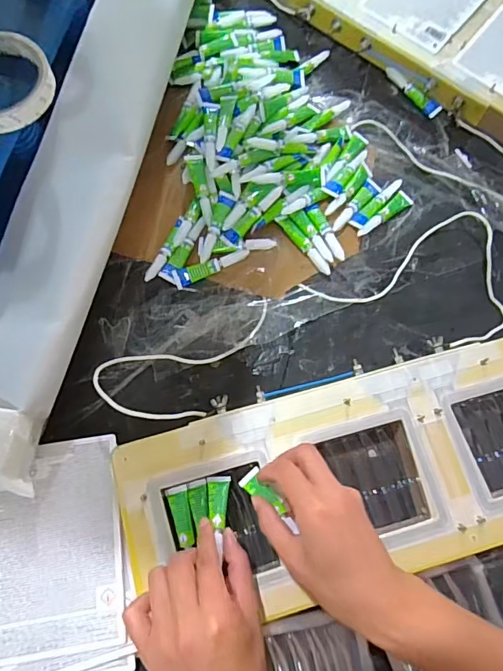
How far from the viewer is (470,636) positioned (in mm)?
304

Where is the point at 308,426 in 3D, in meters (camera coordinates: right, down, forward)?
(0.051, 0.082, 0.427)

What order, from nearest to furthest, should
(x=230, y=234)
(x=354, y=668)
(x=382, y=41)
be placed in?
1. (x=354, y=668)
2. (x=230, y=234)
3. (x=382, y=41)

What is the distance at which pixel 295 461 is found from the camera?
1.203ft

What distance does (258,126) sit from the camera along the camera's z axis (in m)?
0.543

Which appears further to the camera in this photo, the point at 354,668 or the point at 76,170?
the point at 76,170

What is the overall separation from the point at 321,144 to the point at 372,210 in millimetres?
97

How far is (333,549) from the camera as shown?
0.320 m

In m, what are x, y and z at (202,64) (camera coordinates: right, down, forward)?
(-0.059, -0.327, 0.573)

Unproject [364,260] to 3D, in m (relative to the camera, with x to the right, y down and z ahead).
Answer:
(0.123, -0.082, 0.514)

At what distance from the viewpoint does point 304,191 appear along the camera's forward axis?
0.513 metres

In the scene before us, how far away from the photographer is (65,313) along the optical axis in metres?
0.416

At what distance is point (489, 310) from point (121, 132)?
0.414m

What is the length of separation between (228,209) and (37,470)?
12.40 inches

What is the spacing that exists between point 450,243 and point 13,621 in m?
0.551

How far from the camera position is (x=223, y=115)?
20.46 inches

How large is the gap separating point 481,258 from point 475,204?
6.9 centimetres

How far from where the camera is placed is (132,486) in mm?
407

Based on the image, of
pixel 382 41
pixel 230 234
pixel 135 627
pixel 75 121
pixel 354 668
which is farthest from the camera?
pixel 382 41

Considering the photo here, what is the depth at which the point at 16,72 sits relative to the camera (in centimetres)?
39.9

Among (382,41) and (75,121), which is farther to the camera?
(382,41)

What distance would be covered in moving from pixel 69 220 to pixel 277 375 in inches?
9.55
